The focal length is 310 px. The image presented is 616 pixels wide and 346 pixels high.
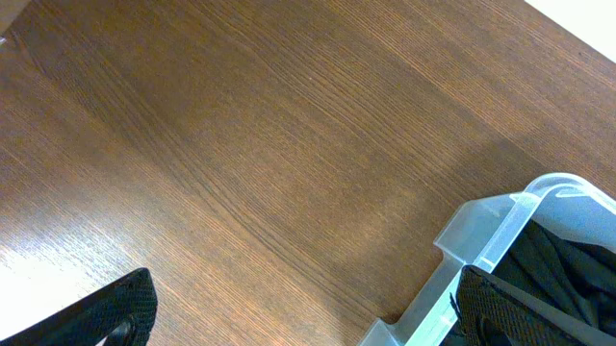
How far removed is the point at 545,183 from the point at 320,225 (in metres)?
0.21

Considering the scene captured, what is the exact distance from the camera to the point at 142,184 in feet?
1.19

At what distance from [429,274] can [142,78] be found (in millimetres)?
403

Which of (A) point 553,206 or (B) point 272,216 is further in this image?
(B) point 272,216

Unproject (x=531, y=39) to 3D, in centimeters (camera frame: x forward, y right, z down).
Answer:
(36.3, 26.1, -15.7)

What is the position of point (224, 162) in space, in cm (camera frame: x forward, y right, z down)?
(36.1, -9.7, -1.3)

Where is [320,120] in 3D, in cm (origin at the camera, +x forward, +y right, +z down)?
(36.2, 1.2, -6.2)

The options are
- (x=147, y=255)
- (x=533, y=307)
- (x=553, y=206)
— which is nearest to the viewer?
(x=533, y=307)

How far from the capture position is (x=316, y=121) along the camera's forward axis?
36.2 cm

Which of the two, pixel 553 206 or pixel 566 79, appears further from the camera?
pixel 566 79

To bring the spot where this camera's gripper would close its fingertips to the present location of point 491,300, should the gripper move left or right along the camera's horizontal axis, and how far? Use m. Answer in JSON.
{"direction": "right", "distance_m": 0.047}

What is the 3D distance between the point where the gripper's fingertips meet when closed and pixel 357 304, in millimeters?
280

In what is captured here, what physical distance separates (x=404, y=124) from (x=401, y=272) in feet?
0.55

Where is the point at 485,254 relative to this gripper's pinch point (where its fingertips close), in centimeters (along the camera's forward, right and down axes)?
(12.2, 12.5, 2.3)

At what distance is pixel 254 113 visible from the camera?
36.4 centimetres

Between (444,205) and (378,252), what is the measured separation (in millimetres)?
91

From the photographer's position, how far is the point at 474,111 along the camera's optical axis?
359 mm

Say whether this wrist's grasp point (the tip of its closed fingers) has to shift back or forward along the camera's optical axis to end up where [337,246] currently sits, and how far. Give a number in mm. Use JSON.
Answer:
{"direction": "forward", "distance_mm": 256}

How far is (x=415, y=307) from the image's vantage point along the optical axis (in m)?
0.33

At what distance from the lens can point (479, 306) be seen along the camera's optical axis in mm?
84

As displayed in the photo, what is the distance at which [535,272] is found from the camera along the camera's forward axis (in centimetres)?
31.2

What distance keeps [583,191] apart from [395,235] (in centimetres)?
17.4

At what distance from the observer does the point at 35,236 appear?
359 millimetres

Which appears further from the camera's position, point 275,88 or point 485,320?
point 275,88

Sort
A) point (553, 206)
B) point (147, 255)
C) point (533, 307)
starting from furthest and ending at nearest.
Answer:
point (147, 255), point (553, 206), point (533, 307)

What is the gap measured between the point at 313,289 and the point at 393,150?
0.595 ft

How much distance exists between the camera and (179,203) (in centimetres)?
35.9
